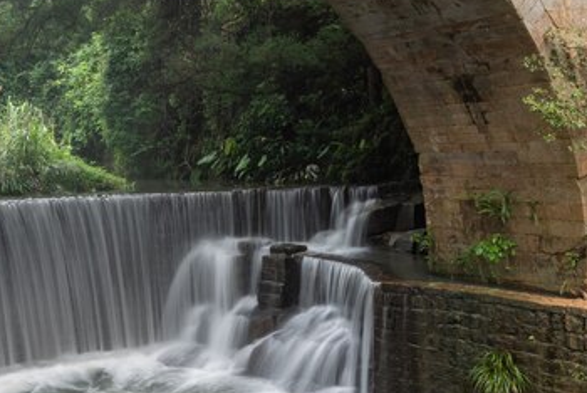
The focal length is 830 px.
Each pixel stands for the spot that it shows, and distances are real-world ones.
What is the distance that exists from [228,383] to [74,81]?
51.2 ft

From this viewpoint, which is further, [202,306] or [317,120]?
[317,120]

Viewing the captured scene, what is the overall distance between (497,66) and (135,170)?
1283cm

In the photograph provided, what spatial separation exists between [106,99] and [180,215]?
8.80 meters

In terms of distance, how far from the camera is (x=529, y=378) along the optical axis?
703 cm

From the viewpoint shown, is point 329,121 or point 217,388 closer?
point 217,388

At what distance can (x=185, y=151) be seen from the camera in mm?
18085

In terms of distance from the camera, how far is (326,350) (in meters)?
8.62

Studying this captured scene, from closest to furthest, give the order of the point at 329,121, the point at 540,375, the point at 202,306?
the point at 540,375, the point at 202,306, the point at 329,121

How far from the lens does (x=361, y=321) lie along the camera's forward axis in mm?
8323

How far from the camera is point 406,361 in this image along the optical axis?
784cm

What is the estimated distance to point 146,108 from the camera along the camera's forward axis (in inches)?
730

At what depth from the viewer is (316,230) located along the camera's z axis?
38.8 ft

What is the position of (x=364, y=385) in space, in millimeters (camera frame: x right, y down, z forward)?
(677, 1819, 8122)

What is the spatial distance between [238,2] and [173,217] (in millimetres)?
5405

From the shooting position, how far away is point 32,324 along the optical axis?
9911 mm

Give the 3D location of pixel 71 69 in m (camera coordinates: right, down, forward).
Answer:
(-6.32, -3.61, 23.16)

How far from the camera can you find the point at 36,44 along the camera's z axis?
1538 cm

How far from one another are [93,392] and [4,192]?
6.43 metres

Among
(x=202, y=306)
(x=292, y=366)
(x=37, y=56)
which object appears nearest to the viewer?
(x=292, y=366)

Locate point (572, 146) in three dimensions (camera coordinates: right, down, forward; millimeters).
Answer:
(2363, -422, 7358)

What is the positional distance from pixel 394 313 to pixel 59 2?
991 centimetres
